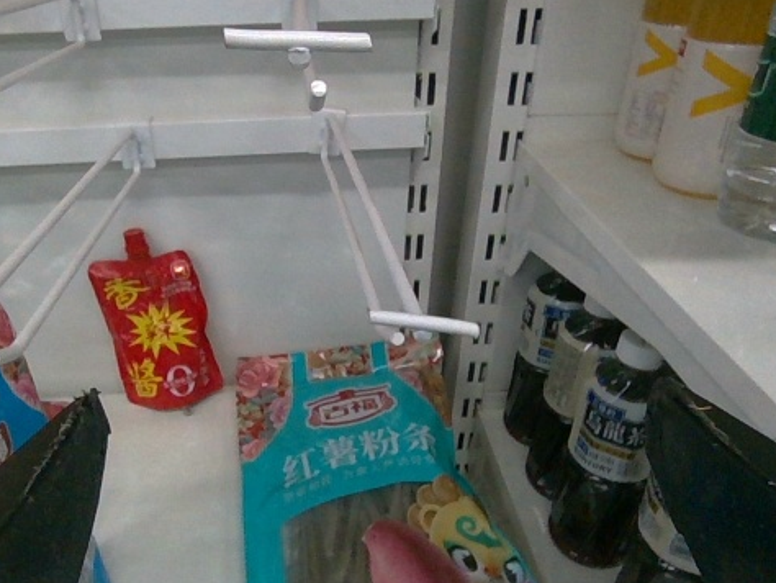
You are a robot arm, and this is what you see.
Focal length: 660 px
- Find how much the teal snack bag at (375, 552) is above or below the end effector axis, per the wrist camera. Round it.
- Down: 30 centimeters
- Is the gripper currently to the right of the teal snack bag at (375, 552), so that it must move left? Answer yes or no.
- No
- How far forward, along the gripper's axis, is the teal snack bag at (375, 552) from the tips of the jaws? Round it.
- 20 centimeters
